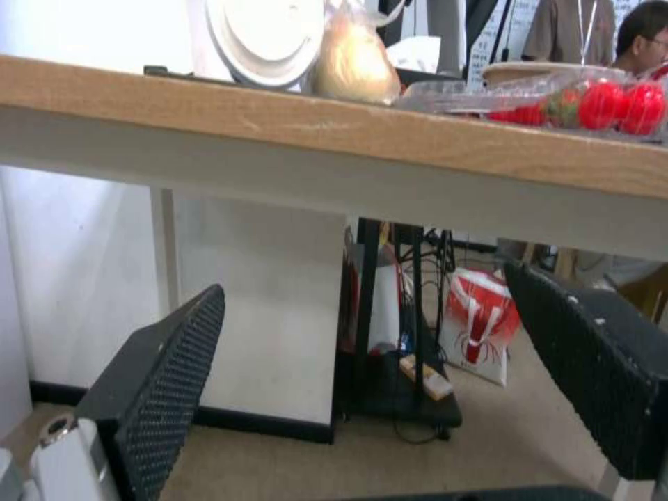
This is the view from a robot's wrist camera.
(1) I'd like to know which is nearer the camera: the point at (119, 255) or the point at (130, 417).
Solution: The point at (130, 417).
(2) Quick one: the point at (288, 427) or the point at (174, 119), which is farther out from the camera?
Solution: The point at (288, 427).
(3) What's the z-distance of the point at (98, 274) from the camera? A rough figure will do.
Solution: ~92 centimeters.
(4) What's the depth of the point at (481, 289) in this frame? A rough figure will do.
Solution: ~137 centimeters.
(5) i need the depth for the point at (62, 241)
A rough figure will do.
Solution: ~90 centimeters.
